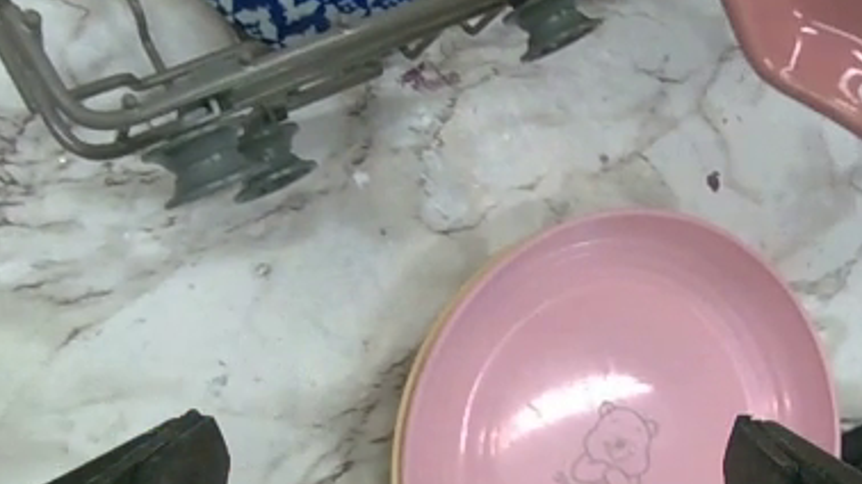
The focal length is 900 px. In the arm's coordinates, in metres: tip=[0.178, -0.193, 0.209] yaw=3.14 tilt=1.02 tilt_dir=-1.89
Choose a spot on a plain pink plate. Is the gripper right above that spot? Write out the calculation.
Plain pink plate: at (589, 373)
Going straight down, the gripper lands at: (254, 413)
Offset right in the image: about 0.133 m
Offset up in the image: about 0.014 m
Image right, in the arm's axes = (cos(yaw), sin(yaw)) = (cos(3.14), sin(3.14)) = (-1.000, 0.002)
Image up, in the arm's axes = (-sin(yaw), cos(yaw)) = (-0.002, -1.000)
Move = offset right * image right + offset up * image up = 0.133 * (-1.000, 0.002) + 0.014 * (-0.002, -1.000) = (-0.133, -0.014) m
Goal = tip + move = (0.178, -0.193) + (-0.133, -0.014) = (0.045, -0.207) m
Length of the move = sqrt((-0.133)^2 + (-0.014)^2) = 0.134 m
Lined up (within 0.02 m)? 0.134 >= 0.02, so no
